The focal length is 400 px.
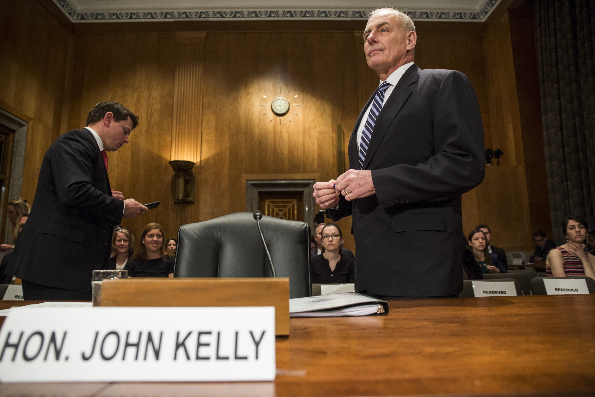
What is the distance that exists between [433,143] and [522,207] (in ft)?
21.3

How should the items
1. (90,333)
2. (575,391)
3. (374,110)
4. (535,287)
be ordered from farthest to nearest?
(535,287)
(374,110)
(90,333)
(575,391)

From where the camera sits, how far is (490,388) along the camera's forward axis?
0.33m

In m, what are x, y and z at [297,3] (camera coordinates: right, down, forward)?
(0.00, -3.61, 7.33)

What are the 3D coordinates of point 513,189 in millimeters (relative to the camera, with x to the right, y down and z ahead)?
(3703, -152, 6789)

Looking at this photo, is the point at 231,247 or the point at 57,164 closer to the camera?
the point at 231,247

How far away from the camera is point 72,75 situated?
24.5 feet

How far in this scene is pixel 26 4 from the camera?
6.32 meters

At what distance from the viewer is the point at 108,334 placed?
407 millimetres

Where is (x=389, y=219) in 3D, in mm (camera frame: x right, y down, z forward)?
(281, 63, 1205)

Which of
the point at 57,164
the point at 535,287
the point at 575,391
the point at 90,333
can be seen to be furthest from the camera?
the point at 535,287

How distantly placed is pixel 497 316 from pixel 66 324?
0.68 metres

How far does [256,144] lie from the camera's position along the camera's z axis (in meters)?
7.29

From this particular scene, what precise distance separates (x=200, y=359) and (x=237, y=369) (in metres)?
0.04

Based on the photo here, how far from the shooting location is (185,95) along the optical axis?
288 inches

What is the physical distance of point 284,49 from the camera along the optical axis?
7562 millimetres

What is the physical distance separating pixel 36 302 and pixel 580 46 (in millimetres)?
7917

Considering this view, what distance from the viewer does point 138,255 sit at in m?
3.81

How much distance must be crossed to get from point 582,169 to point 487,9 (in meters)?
3.39

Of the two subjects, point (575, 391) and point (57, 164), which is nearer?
point (575, 391)

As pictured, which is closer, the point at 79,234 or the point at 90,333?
the point at 90,333

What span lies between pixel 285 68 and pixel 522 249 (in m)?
5.26

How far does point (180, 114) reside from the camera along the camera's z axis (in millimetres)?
7238
